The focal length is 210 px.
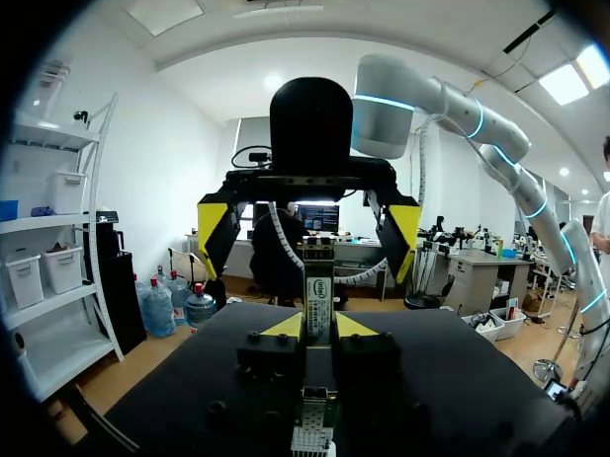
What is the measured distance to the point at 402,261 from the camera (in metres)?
0.090

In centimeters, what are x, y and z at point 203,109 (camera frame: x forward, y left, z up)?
(238.7, 149.5, 173.2)

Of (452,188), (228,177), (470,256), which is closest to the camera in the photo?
(228,177)

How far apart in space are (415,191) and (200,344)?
3124mm

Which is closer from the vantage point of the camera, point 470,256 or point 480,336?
point 480,336

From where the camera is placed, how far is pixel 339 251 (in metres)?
2.744

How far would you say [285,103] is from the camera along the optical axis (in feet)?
0.476

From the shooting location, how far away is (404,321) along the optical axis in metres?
0.467

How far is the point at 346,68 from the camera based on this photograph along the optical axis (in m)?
1.617

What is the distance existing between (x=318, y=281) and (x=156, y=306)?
1.761m

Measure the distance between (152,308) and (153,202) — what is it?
1.122m

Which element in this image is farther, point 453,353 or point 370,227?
point 370,227

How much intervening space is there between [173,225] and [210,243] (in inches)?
100.65

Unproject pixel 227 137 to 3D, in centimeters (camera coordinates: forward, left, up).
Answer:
(299.3, 126.7, 147.9)

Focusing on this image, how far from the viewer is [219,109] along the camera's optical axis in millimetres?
2510

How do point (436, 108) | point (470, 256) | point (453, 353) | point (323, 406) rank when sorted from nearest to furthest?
point (323, 406), point (436, 108), point (453, 353), point (470, 256)

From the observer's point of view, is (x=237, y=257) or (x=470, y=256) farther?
(x=237, y=257)

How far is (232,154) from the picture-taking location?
2.993 metres

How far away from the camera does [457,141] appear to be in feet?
7.950

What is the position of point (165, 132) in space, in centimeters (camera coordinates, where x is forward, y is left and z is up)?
(177.7, 158.7, 108.9)

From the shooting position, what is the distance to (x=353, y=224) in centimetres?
283.3

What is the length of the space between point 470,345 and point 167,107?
2.902m

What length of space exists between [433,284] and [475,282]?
0.623 meters
